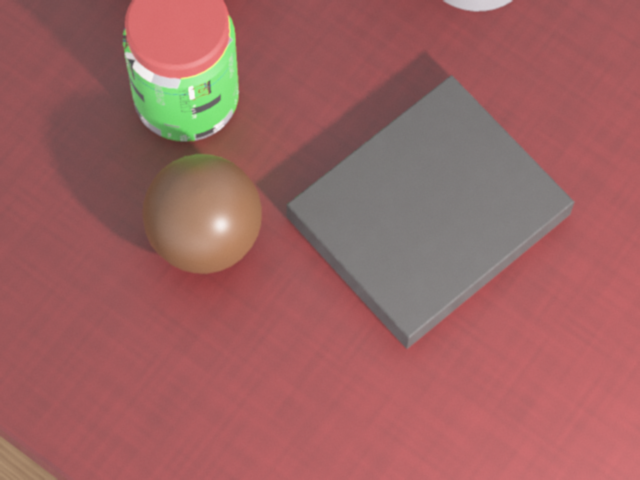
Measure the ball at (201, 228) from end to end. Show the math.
Real size ≈ 6.5 cm
Edges: (201, 154), (201, 272)
Size in the image = 272 − 154 = 118 px
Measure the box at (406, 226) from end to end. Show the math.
Real size ≈ 12.8 cm
Edges: (343, 279), (513, 139)
Size in the image = √((513 − 343)² + (279 − 139)²) = 220 px
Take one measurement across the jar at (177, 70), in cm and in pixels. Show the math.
Real size ≈ 6.1 cm
Edges: (128, 70), (236, 70)
Size in the image = 236 − 128 = 108 px
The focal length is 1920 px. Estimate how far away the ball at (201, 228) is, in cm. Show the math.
Depth = focal length × real size / size in the image = 1920 × 6.5 / 118 = 105.8 cm
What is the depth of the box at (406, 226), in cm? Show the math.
Depth = focal length × real size / size in the image = 1920 × 12.8 / 220 = 111.7 cm
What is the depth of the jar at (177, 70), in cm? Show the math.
Depth = focal length × real size / size in the image = 1920 × 6.1 / 108 = 108.4 cm
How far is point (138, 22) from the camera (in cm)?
104.8
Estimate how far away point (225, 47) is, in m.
1.05
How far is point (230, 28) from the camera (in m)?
1.07
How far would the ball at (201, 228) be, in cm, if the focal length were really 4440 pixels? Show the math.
Depth = focal length × real size / size in the image = 4440 × 6.5 / 118 = 244.6 cm
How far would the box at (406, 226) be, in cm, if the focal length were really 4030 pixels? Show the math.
Depth = focal length × real size / size in the image = 4030 × 12.8 / 220 = 234.5 cm
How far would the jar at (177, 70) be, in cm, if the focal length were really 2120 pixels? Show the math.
Depth = focal length × real size / size in the image = 2120 × 6.1 / 108 = 119.7 cm
